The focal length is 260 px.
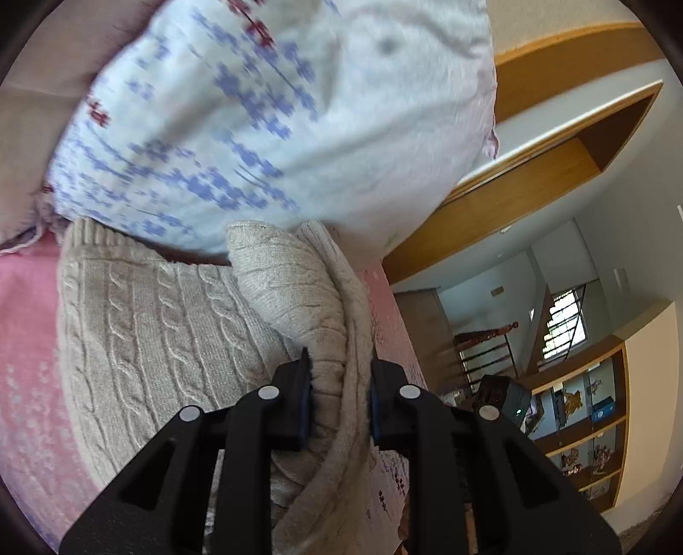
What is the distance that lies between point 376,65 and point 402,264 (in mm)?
1649

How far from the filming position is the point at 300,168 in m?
0.189

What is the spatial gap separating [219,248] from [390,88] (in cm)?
20.6

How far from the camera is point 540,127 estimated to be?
45.2 cm

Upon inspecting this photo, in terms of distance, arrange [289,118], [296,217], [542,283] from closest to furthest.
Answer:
[289,118], [296,217], [542,283]

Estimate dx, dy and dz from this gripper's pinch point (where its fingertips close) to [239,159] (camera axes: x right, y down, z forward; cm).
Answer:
(-7.0, -11.7, 2.9)

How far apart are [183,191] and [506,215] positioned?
1.675 m

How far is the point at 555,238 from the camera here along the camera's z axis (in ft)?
11.538

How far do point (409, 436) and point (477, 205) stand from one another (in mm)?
1688

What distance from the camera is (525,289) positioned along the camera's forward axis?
12.407ft

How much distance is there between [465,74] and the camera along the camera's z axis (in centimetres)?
18.5

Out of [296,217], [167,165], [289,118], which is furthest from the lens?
[296,217]

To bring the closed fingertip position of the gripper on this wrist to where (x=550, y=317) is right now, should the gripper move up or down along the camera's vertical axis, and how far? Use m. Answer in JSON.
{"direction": "down", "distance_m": 0.661}

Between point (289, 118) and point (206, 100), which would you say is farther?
point (289, 118)

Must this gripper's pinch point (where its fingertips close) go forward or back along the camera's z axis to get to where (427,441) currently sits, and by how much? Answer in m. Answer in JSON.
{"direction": "back", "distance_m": 0.075}

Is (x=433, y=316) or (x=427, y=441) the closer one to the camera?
(x=427, y=441)

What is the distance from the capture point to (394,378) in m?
0.090

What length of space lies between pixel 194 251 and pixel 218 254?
0.96 inches

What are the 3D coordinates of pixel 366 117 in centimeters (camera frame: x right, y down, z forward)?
(2.1, -13.0, 18.2)

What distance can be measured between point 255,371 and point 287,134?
156 mm

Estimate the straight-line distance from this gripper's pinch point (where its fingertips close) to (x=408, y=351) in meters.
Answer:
0.437

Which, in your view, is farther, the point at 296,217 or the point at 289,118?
the point at 296,217

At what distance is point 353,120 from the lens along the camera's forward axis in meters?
0.179

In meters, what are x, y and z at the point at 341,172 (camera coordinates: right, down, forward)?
(0.002, -0.090, 0.210)

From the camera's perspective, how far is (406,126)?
20.6cm

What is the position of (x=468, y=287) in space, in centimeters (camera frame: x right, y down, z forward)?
(232.0, 16.2, 429.8)

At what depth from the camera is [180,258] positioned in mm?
217
